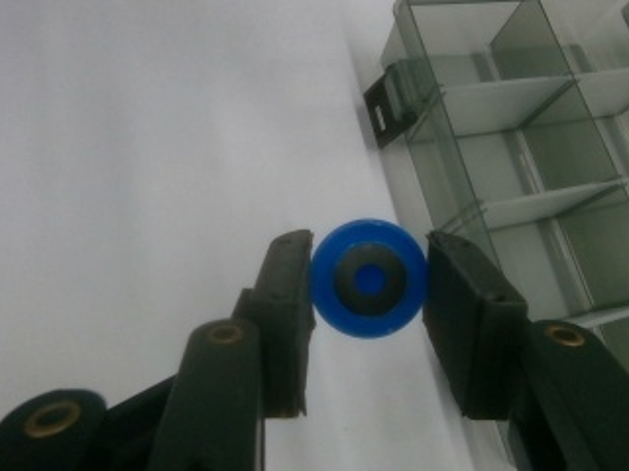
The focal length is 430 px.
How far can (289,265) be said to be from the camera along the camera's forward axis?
3.28 inches

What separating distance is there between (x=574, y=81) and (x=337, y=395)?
161mm

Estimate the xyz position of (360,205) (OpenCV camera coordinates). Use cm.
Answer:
(2.0, -1.3, 18.6)

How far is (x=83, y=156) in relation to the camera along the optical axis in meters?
0.174

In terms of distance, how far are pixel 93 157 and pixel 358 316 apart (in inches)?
5.49

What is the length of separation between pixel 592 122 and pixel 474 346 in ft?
0.483

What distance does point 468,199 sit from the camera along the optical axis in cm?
15.1

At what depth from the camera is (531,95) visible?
18.0 cm

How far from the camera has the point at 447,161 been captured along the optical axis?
0.160 metres

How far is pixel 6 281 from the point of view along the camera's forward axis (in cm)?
15.6

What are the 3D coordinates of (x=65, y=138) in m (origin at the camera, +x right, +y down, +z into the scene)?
(-0.100, -0.039, 0.175)

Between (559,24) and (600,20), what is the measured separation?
0.024 metres

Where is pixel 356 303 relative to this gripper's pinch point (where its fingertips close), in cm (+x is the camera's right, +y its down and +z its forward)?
(-0.4, 0.5, -2.4)

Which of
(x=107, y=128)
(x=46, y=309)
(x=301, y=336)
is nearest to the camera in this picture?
(x=301, y=336)

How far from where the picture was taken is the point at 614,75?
0.595 ft

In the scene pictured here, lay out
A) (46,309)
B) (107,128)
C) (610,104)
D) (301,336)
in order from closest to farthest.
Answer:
(301,336)
(46,309)
(107,128)
(610,104)

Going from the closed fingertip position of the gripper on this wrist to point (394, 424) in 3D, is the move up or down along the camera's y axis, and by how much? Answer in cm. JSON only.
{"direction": "down", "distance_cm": 6.4}

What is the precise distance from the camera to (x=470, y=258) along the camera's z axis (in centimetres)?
8.2

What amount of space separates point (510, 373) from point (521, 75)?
181mm

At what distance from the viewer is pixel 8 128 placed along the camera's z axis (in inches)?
6.80

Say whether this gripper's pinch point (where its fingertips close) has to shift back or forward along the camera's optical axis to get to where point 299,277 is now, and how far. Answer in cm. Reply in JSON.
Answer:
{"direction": "back", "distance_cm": 3.3}

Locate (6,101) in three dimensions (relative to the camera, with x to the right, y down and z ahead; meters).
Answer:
(-0.124, -0.054, 0.176)

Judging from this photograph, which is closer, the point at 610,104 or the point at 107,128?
the point at 107,128

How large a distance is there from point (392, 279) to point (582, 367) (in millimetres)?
37

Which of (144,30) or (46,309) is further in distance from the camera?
(144,30)

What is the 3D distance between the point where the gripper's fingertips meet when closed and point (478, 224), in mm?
59
